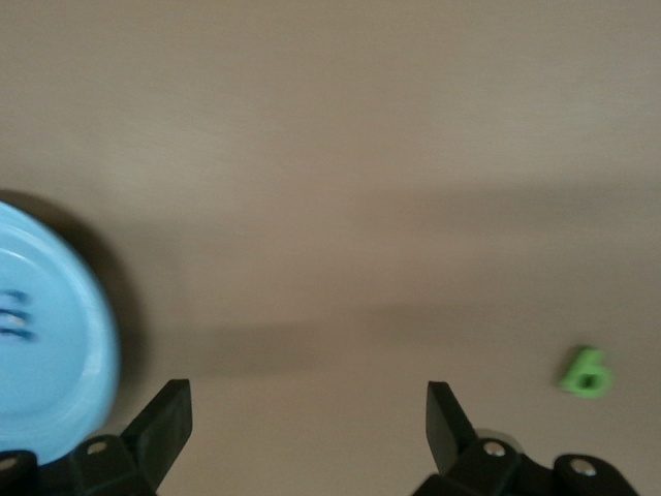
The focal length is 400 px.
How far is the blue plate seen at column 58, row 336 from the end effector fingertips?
21 cm.
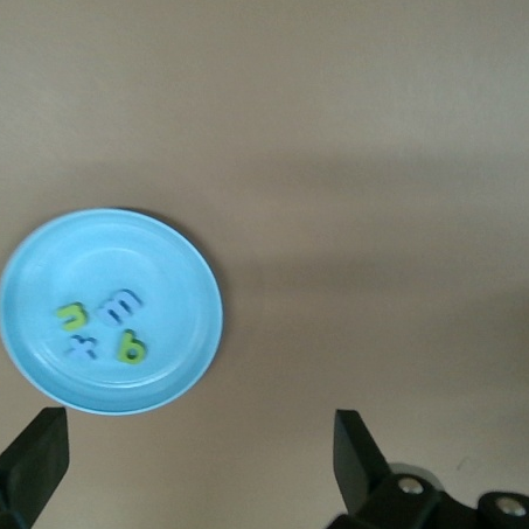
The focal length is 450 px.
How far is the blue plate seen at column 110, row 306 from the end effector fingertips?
28 cm.
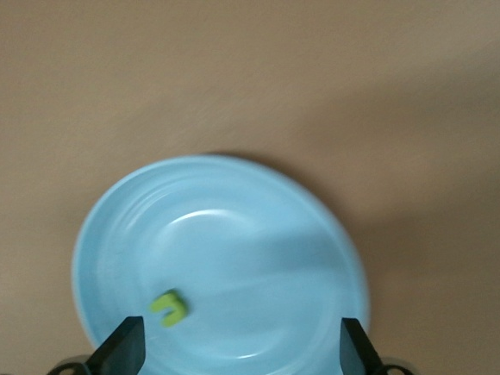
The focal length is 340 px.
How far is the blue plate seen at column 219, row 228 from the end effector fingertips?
8 cm.
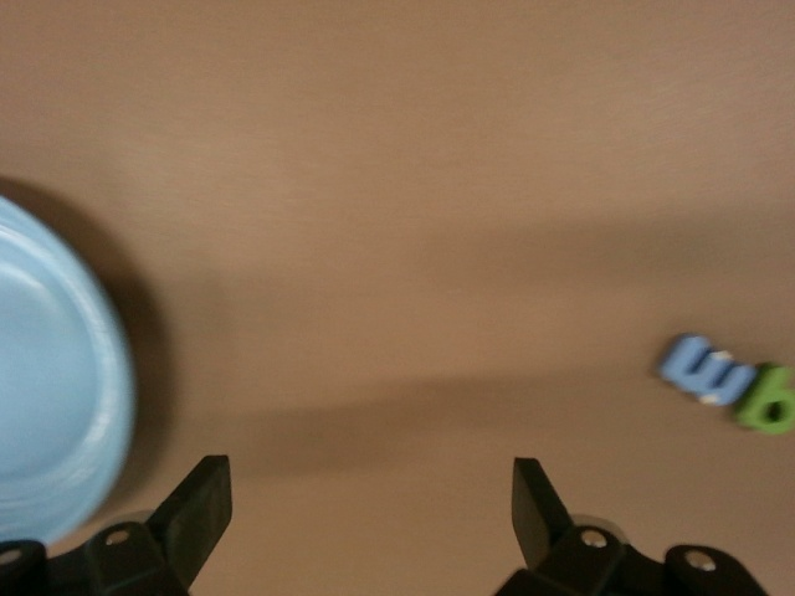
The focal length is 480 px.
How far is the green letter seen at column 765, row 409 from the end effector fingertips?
21 cm.
